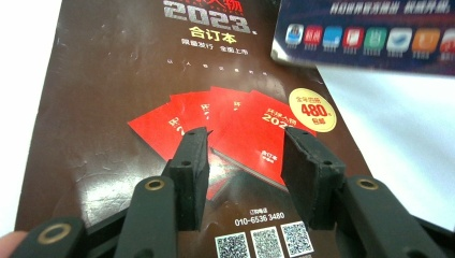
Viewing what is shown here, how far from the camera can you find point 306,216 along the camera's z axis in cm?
7.8

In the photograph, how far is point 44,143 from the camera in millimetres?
107

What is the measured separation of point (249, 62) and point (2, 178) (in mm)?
168

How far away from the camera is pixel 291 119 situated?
0.176m

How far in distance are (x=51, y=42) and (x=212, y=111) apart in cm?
10.8

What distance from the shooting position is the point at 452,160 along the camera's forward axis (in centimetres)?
23.1

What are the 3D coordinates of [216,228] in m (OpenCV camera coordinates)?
(-0.006, 0.049, 0.115)

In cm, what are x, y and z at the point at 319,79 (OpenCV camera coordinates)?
(8.7, -4.7, 22.0)

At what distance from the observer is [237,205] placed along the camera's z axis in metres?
0.125

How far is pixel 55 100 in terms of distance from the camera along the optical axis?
4.68 inches

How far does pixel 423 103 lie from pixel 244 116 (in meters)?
0.253

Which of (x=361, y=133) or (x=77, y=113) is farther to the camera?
(x=361, y=133)

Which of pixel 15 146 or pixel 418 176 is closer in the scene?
pixel 15 146

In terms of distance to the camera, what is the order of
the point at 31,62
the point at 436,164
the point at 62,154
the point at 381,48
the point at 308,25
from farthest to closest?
the point at 436,164 → the point at 308,25 → the point at 381,48 → the point at 31,62 → the point at 62,154

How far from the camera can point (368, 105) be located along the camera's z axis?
0.228m

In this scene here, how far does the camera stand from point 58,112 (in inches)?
4.58

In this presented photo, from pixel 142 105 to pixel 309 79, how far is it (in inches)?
5.94
